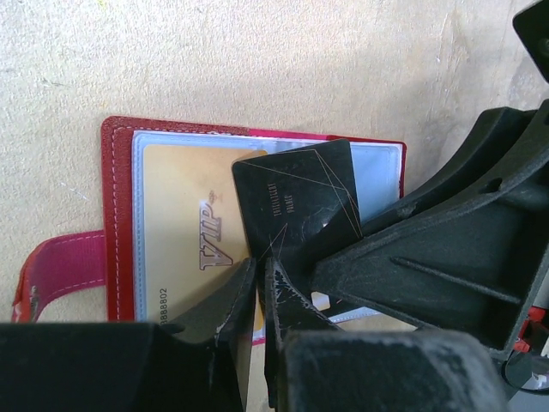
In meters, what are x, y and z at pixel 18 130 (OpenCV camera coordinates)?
(-0.085, -0.026, 0.108)

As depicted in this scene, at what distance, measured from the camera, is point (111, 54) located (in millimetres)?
119

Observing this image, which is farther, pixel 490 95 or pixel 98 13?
pixel 490 95

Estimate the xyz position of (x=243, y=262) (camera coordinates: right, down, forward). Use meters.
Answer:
(-0.015, 0.022, 0.137)

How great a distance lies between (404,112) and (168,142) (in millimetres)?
142

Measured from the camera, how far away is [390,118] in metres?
0.194

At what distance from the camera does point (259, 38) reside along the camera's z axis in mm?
147

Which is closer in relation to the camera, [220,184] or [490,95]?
[220,184]

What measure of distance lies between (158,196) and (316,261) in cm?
7.6

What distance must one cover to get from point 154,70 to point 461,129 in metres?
0.204

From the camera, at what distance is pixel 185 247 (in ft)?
0.440

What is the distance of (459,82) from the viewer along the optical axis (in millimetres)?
224

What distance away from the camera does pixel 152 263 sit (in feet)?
0.426

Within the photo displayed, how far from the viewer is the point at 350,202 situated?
0.158 metres

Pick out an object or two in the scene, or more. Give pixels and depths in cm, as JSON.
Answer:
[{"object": "red card holder", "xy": [118, 172], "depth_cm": 12.2}, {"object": "black credit card", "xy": [296, 202], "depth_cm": 15.1}, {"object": "gold VIP card", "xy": [181, 215], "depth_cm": 13.2}]

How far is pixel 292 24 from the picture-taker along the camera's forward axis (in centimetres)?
15.4

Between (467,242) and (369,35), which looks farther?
(369,35)

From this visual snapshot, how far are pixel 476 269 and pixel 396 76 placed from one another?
0.117 metres
